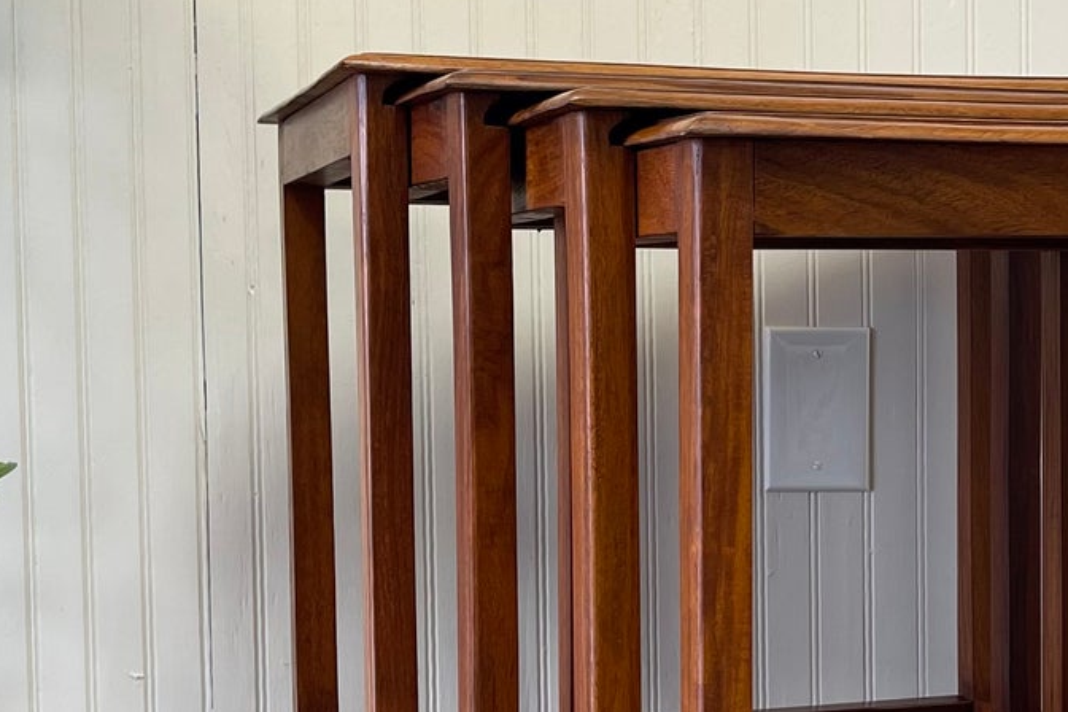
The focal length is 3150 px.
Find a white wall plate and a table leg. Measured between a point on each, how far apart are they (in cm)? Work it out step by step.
White wall plate: pixel (817, 409), depth ≈ 222.6 cm
Table leg: pixel (723, 658), depth ≈ 156.3 cm
Difference in the image plane ≈ 14.5 cm
Depth difference = 222.6 − 156.3 = 66.3 cm
Distance = √(difference in the image plane² + depth difference²) = √(14.5² + 66.3²) = 67.9 cm
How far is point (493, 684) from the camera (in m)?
1.70
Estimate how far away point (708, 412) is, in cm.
155.2
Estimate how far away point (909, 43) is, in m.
2.23
